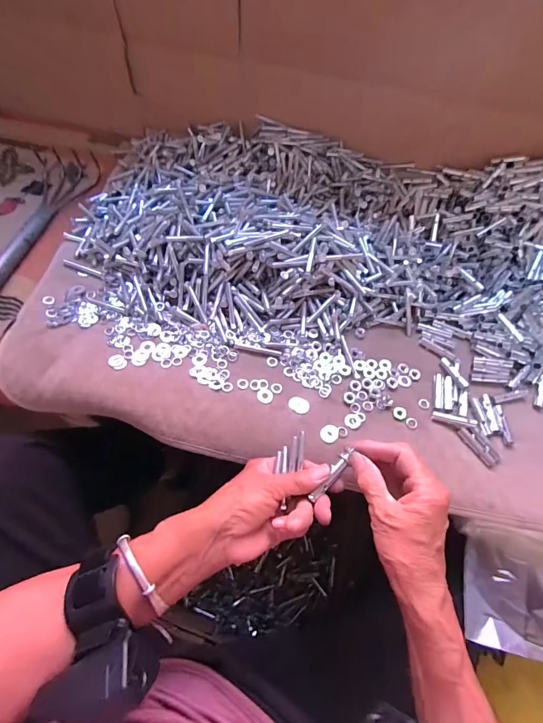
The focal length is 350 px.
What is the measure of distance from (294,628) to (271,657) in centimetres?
5.3

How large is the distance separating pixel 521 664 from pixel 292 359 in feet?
1.553

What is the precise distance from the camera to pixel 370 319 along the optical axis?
445 millimetres

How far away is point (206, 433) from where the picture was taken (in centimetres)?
37.1

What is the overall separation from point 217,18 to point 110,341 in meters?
0.549

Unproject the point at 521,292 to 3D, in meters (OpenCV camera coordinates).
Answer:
(0.327, -0.090, 0.453)

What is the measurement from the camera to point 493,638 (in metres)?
0.348

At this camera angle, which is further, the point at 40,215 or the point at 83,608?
the point at 40,215

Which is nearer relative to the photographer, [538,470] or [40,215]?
[538,470]

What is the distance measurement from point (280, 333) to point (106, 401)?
0.214m

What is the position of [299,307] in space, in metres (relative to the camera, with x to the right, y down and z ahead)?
(0.036, -0.069, 0.445)

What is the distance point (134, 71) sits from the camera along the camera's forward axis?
0.543 meters

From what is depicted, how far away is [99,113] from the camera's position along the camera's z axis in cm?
69.5

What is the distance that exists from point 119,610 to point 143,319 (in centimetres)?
29.5

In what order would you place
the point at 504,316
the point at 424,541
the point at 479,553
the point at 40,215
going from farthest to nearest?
the point at 40,215
the point at 504,316
the point at 479,553
the point at 424,541

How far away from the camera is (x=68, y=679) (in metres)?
0.216

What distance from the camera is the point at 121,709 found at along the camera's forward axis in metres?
0.197

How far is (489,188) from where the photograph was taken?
1.638 feet

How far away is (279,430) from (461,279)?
32.2 centimetres

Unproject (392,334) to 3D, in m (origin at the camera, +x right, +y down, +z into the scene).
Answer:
(0.157, -0.035, 0.449)

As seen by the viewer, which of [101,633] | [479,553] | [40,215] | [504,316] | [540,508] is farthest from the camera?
[40,215]

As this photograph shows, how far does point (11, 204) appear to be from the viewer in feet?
1.645

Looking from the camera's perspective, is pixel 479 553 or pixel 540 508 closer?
pixel 540 508
